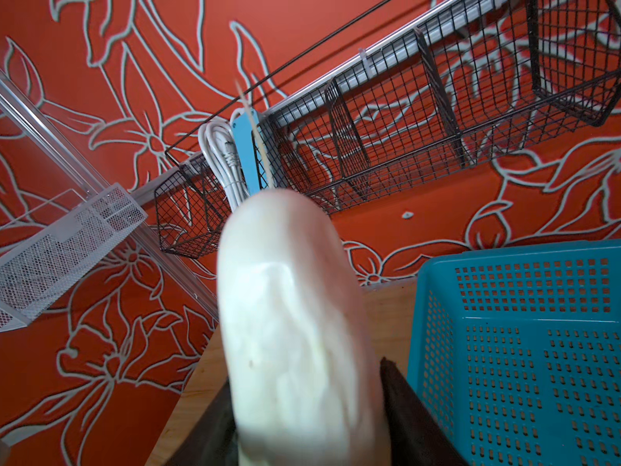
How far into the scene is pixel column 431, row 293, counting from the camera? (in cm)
39.7
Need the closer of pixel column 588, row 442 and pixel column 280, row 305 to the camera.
pixel column 280, row 305
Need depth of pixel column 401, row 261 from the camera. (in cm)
55.8
